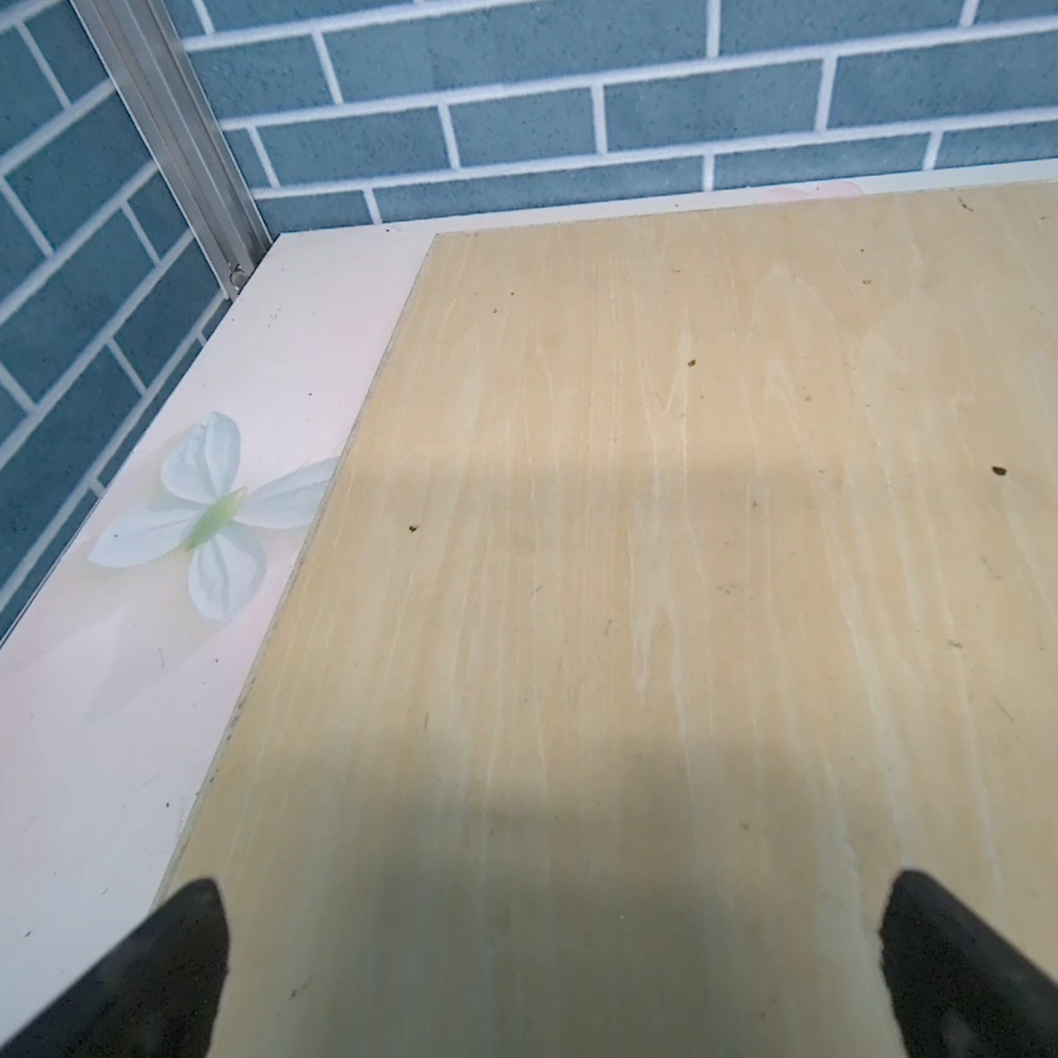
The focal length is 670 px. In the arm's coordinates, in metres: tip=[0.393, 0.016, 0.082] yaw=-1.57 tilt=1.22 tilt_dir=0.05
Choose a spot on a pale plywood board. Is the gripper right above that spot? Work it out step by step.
Pale plywood board: pixel (730, 658)
Going straight down, the gripper lands at: (588, 970)
Error right in the picture: about 0.040 m
Error up in the picture: about 0.064 m
Picture right, in the arm's axes = (cos(yaw), sin(yaw)) = (cos(-1.57), sin(-1.57)) = (0.001, -1.000)
Picture up, in the arm's axes = (-sin(yaw), cos(yaw)) = (1.000, 0.001)
Move = error right * picture right + error up * picture up = 0.040 * (0.001, -1.000) + 0.064 * (1.000, 0.001) = (0.064, -0.040) m
New position = tip + move = (0.393, 0.016) + (0.064, -0.040) = (0.457, -0.024) m
Length of the move = sqrt(0.064^2 + (-0.040)^2) = 0.075 m
Lined up (within 0.02 m)? 0.075 >= 0.02, so no
